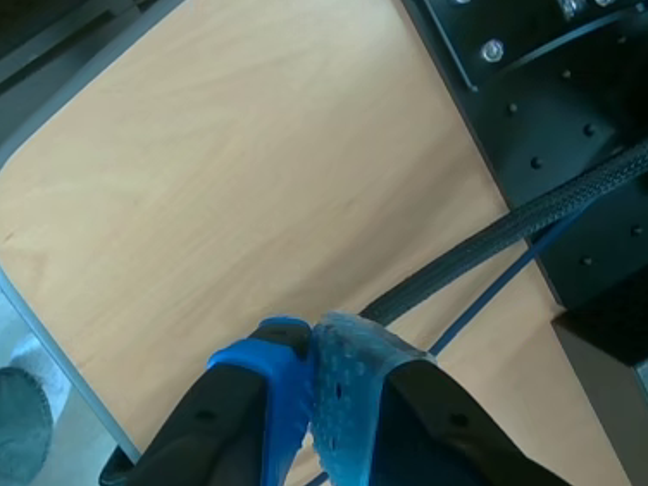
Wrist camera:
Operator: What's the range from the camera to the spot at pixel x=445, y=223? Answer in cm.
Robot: 36.6 cm
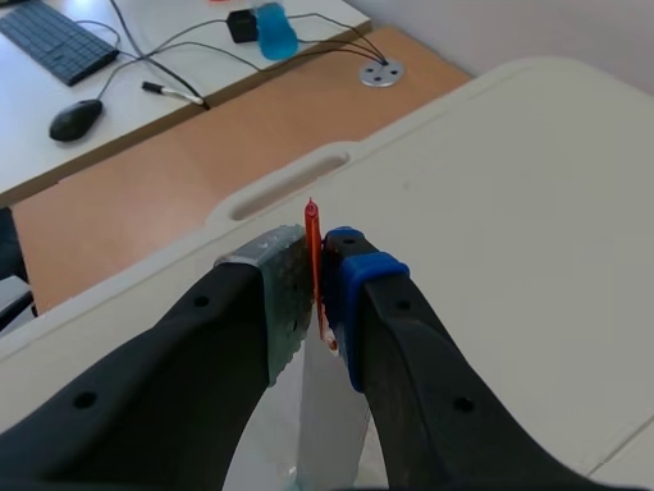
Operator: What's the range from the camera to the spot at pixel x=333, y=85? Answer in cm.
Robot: 81.9 cm
